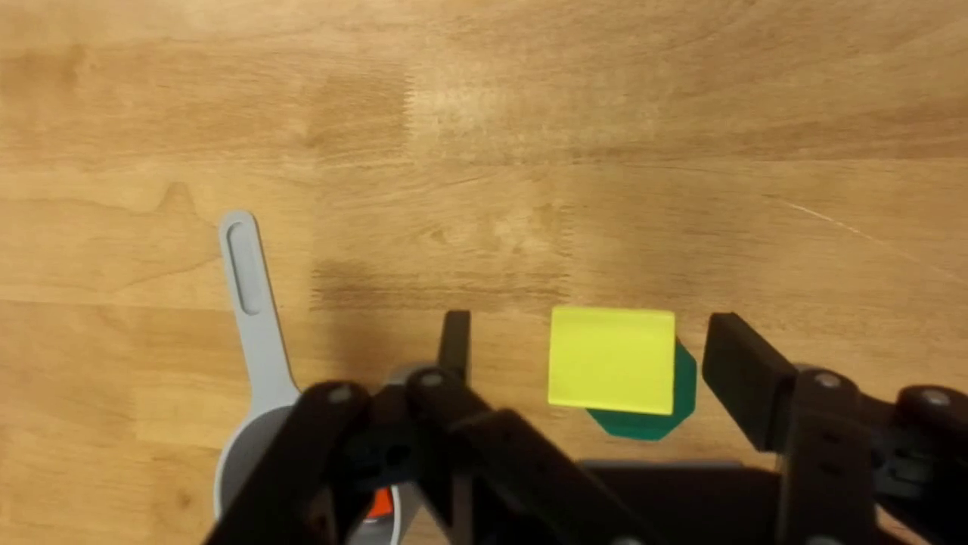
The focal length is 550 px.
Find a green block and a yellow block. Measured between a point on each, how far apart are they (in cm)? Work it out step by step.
Green block: pixel (626, 425), depth ≈ 17.9 cm
Yellow block: pixel (613, 343), depth ≈ 15.3 cm
Difference across the image ≈ 3.1 cm
Depth difference = 17.9 - 15.3 = 2.6 cm
Straight-line distance = √(difference across the image² + depth difference²) = √(3.1² + 2.6²) = 4.0 cm
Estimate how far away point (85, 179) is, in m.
0.328
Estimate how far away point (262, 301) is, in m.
0.236
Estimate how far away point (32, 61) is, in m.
0.337
